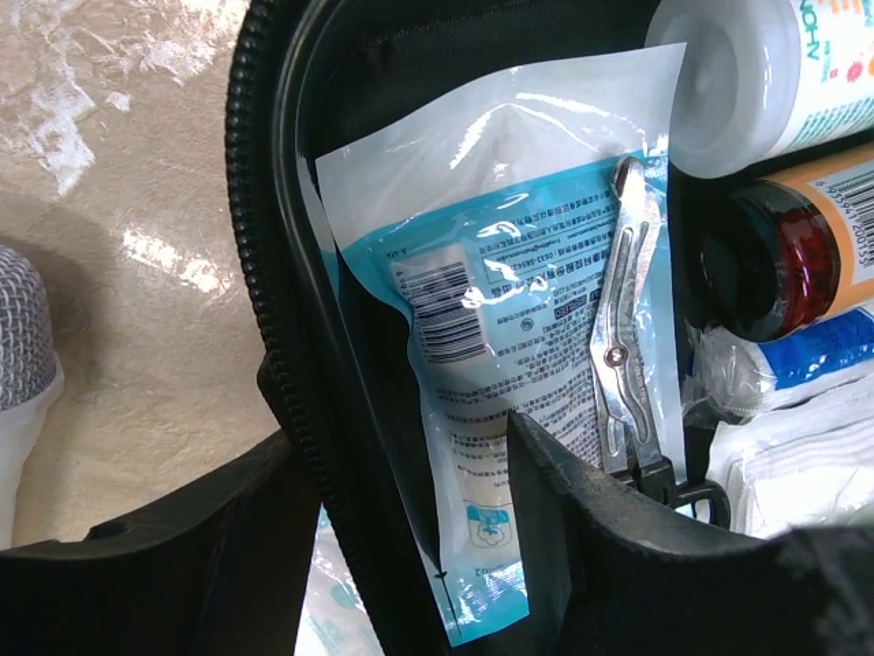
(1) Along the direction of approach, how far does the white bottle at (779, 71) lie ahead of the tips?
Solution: About 3.3 centimeters, forward only.
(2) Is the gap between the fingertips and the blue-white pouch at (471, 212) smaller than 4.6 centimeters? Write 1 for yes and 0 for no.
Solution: 0
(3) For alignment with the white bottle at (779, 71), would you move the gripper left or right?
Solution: I'd say right.
